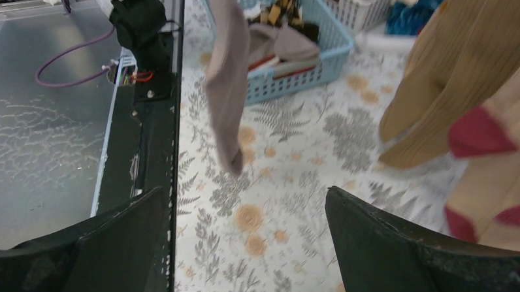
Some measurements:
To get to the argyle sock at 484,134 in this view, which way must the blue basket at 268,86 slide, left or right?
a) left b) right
b) right
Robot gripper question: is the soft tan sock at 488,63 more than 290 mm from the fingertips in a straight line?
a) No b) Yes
a) No
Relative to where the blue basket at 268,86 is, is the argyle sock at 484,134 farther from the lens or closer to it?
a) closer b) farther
a) closer
